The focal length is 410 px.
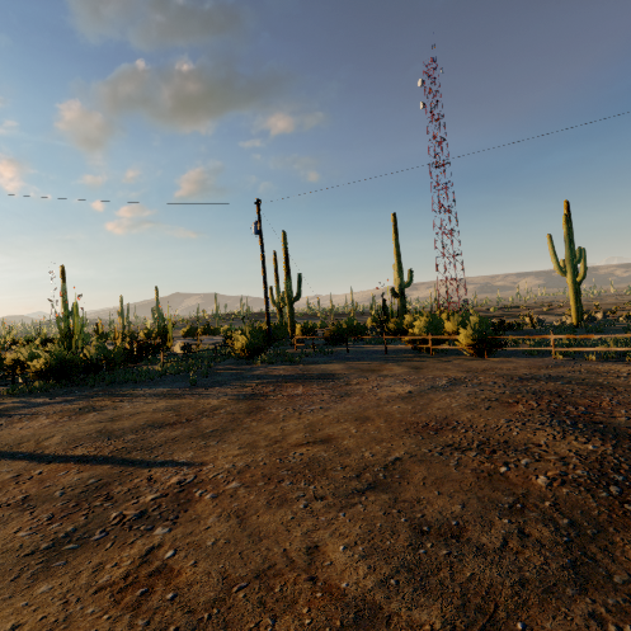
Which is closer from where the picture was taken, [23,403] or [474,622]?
[474,622]

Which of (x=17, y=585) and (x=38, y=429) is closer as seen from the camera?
(x=17, y=585)

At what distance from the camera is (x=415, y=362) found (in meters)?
16.2

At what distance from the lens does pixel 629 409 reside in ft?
20.8

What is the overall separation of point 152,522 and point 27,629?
1448 millimetres

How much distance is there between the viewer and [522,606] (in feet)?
8.36

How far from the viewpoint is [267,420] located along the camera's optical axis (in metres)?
8.03

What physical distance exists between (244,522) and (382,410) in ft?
13.8

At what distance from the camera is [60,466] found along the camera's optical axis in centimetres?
643

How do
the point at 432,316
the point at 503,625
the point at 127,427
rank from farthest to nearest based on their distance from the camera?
the point at 432,316
the point at 127,427
the point at 503,625

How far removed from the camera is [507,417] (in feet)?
21.5

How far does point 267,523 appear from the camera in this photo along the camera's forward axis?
3922 millimetres

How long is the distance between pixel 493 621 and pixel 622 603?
0.83 m

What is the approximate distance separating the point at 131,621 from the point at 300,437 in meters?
3.92

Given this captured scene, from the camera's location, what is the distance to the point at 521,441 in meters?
5.41

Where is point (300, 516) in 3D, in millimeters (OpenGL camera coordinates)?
(-136, -1925, -3969)

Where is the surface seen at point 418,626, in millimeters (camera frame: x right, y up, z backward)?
(626, -1880, -2492)

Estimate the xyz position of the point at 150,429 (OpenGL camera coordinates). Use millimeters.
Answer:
(-3242, -2267, -8265)

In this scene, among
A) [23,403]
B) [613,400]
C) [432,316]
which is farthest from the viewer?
[432,316]

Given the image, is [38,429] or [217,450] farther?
[38,429]

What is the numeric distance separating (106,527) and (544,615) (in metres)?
3.97

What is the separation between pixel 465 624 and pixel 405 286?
94.9 ft

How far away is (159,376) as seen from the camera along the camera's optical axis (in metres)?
16.2
